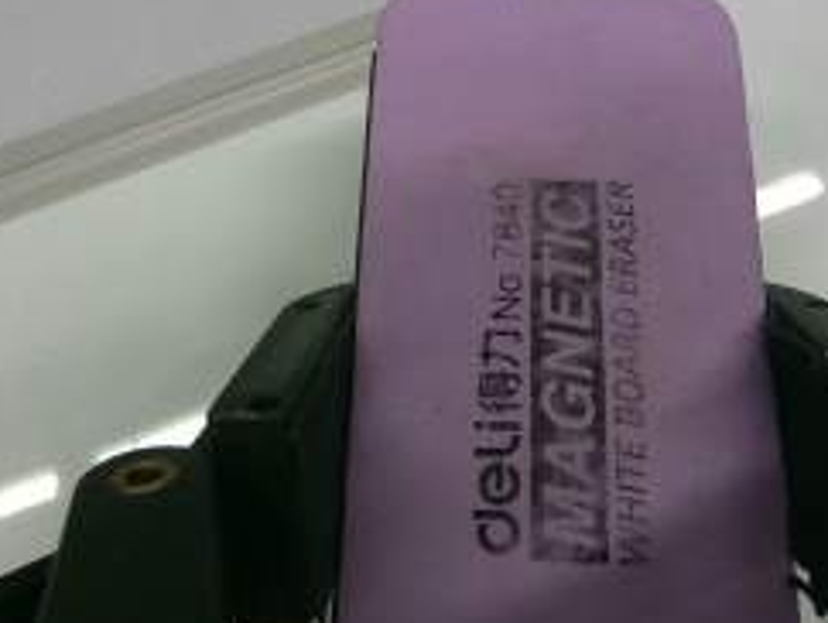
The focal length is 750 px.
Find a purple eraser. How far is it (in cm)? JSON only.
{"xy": [566, 549], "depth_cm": 7.6}
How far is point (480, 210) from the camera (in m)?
0.088
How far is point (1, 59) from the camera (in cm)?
17.7
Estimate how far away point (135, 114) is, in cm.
15.9
